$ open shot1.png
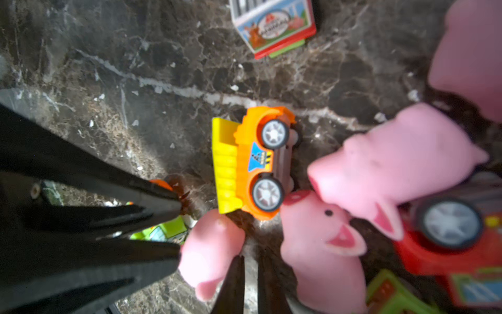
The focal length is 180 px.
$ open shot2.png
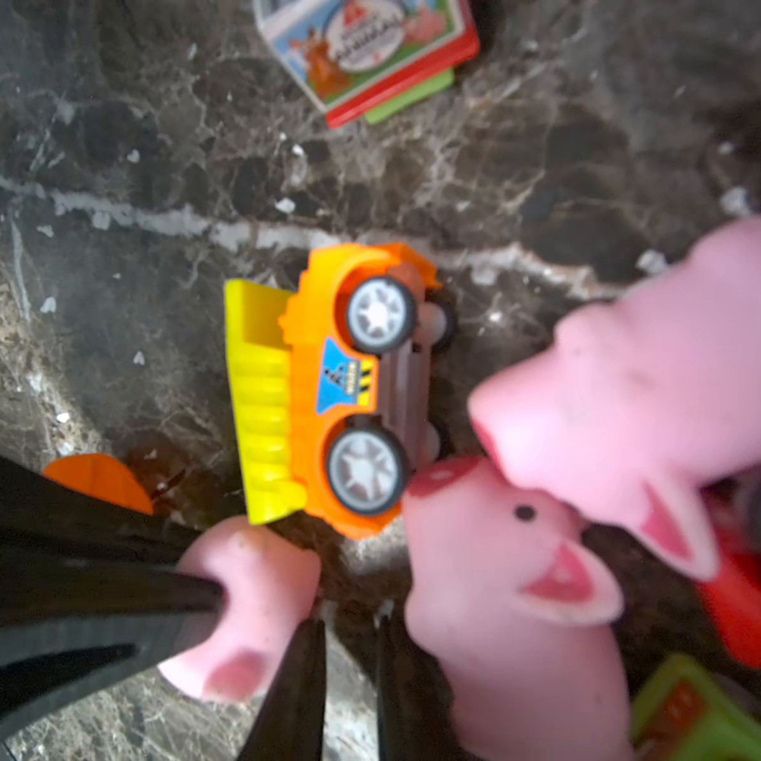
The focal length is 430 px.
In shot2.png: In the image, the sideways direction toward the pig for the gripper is left.
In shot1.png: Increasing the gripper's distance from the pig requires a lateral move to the left.
